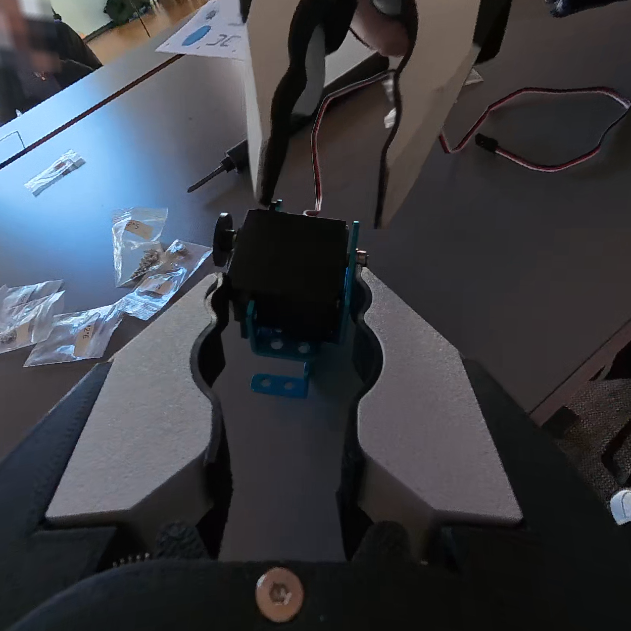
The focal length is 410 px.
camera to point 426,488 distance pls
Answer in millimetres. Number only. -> 68
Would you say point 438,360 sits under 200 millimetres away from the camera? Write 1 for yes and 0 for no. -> 1
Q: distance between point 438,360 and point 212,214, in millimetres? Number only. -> 230
